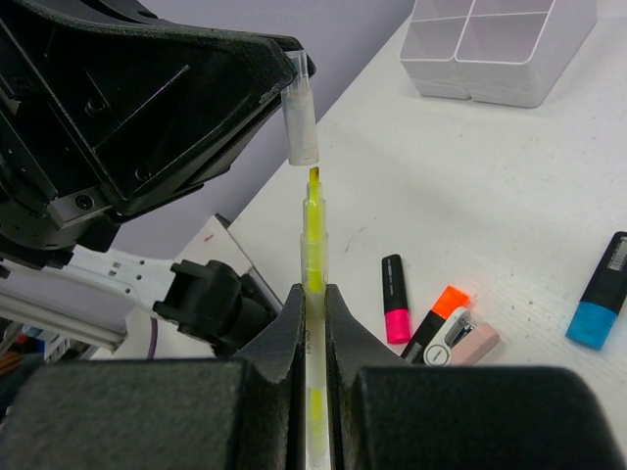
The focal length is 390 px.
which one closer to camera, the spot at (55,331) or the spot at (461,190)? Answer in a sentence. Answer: The spot at (461,190) is closer to the camera.
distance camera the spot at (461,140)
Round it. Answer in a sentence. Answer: It's roughly 49 centimetres from the lens.
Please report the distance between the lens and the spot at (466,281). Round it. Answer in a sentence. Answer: It's about 40 centimetres away.
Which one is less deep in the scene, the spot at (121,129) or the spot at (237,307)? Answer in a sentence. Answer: The spot at (121,129) is nearer the lens.
